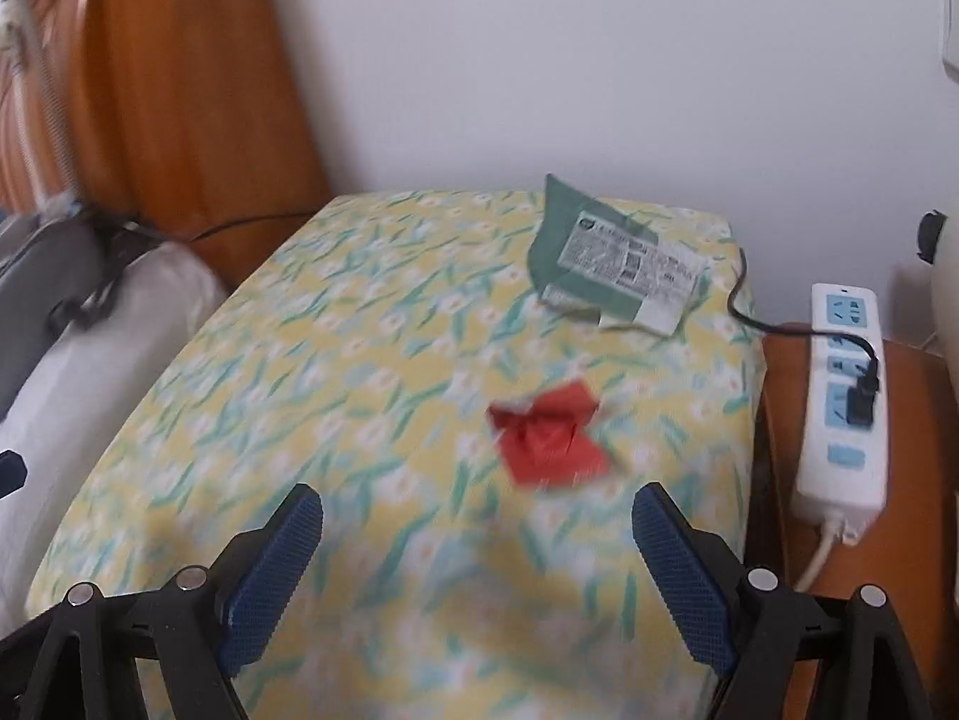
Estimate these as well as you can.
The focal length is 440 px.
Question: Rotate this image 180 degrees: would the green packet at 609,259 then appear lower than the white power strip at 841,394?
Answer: yes

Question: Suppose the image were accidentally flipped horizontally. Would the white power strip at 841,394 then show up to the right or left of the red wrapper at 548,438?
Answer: left

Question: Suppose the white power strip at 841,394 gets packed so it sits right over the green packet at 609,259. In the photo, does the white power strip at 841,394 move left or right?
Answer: left

